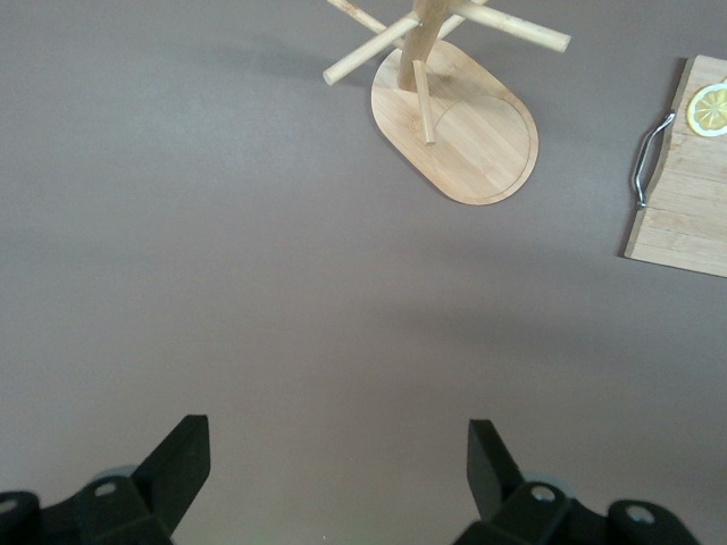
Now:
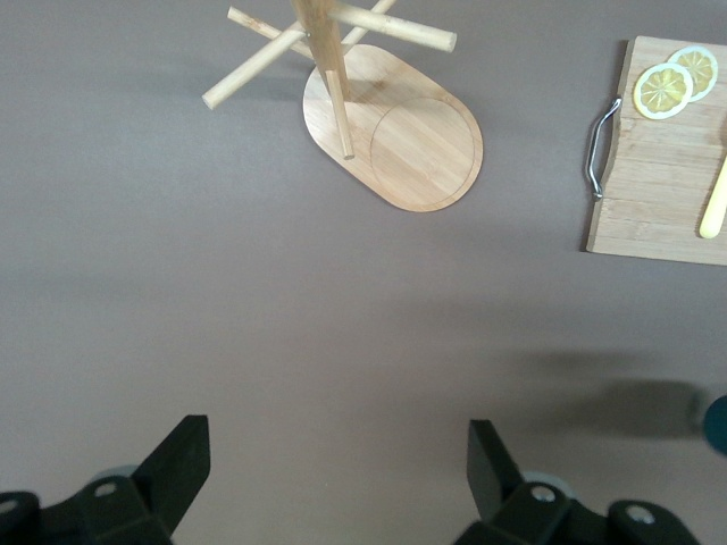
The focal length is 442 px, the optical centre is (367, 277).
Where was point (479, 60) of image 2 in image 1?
[543, 65]
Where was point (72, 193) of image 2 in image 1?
[138, 156]
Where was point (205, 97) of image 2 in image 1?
[326, 73]
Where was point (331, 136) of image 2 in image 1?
[395, 124]
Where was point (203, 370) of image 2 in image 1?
[246, 338]
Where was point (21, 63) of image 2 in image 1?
[105, 26]
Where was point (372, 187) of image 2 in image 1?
[428, 177]
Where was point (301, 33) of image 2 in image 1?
[416, 22]
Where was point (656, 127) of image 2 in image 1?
[704, 144]
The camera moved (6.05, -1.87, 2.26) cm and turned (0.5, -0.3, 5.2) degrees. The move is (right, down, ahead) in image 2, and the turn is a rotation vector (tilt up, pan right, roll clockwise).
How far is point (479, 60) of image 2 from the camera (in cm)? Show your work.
Match in image 1: (543, 65)
Lens distortion: small
With the camera's turn undone = (543, 65) rotated by (-0.5, 0.3, -5.2) degrees = (525, 54)
Shift in x = 525 - 479 = 46 px
Pixels from centre = 525 - 367 = 158 px
Depth = (focal length * move right - pixels from centre * move ahead) / shift = (442 * 6.05 - 158 * 2.26) / 46 = (2674.1 - 357.08) / 46 = 2317.02 / 46 = 50.4 cm
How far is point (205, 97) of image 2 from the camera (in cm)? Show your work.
Match in image 1: (326, 73)
Lens distortion: small
With the camera's turn undone = (326, 73) rotated by (-0.5, 0.3, -5.2) degrees = (310, 82)
Shift in x = 310 - 205 = 105 px
Pixels from centre = 310 - 367 = -57 px
Depth = (focal length * move right - pixels from centre * move ahead) / shift = (442 * 6.05 - (-57) * 2.26) / 105 = (2674.1 - (-128.82)) / 105 = 2802.92 / 105 = 26.7 cm
